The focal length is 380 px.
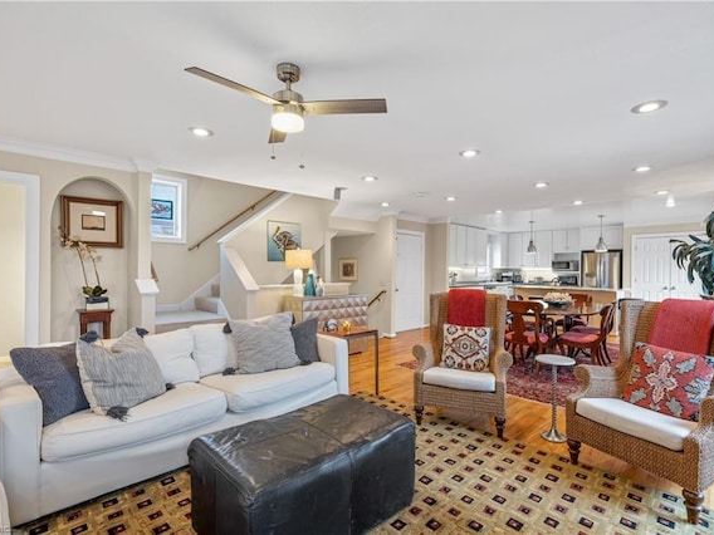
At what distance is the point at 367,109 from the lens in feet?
6.48

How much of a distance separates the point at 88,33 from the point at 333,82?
120 cm

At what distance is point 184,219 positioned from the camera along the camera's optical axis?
6727mm

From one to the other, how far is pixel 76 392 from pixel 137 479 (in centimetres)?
62

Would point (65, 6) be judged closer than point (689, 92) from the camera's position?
Yes

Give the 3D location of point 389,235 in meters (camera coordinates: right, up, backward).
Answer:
(0.62, 0.61, -7.14)

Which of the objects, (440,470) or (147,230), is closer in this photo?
(440,470)

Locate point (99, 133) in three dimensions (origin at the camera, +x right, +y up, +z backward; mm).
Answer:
(-2137, 1117, -3217)

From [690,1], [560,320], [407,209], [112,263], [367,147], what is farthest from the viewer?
[407,209]

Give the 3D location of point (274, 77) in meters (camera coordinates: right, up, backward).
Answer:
(-0.47, 1.10, -2.19)

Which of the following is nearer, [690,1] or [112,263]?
[690,1]

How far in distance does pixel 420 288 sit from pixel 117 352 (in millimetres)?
6195

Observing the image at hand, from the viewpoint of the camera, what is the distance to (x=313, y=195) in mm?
5742

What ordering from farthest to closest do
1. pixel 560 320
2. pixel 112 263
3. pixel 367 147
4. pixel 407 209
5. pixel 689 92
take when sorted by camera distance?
pixel 407 209, pixel 560 320, pixel 112 263, pixel 367 147, pixel 689 92

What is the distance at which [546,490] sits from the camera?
221 cm

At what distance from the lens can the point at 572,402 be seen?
2.48m

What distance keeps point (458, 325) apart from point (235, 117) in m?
2.54

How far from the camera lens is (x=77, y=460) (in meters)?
2.06

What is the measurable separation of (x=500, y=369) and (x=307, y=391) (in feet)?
5.14

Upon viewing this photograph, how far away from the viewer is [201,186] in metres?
6.89

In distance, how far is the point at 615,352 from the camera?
18.4 feet

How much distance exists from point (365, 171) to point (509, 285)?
6.14 m

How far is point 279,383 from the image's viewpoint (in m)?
2.83
